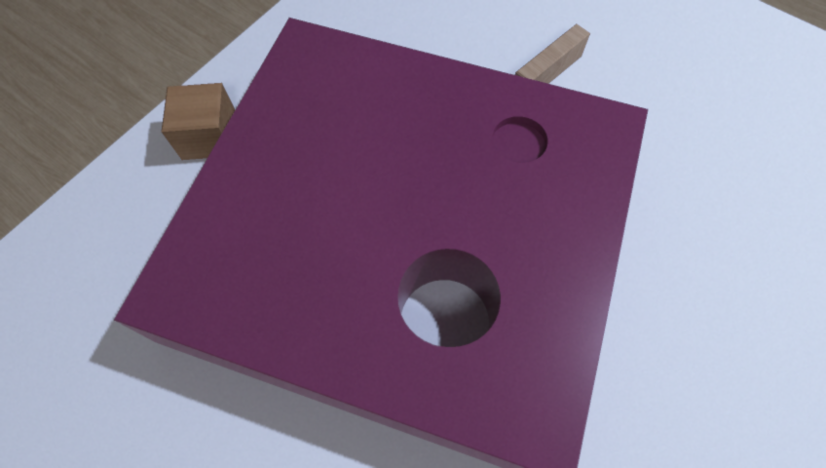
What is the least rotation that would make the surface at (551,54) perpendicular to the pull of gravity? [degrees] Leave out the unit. 0
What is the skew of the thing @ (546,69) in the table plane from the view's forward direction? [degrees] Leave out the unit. 48
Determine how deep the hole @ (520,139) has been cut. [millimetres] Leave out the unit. 5
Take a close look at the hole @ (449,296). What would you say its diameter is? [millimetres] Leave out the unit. 42
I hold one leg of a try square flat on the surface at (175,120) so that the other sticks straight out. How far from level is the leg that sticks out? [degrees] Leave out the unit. 90
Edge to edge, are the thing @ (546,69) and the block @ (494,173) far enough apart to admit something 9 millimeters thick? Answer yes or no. yes
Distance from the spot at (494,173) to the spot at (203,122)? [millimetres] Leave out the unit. 149
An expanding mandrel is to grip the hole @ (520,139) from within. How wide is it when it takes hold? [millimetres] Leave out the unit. 26
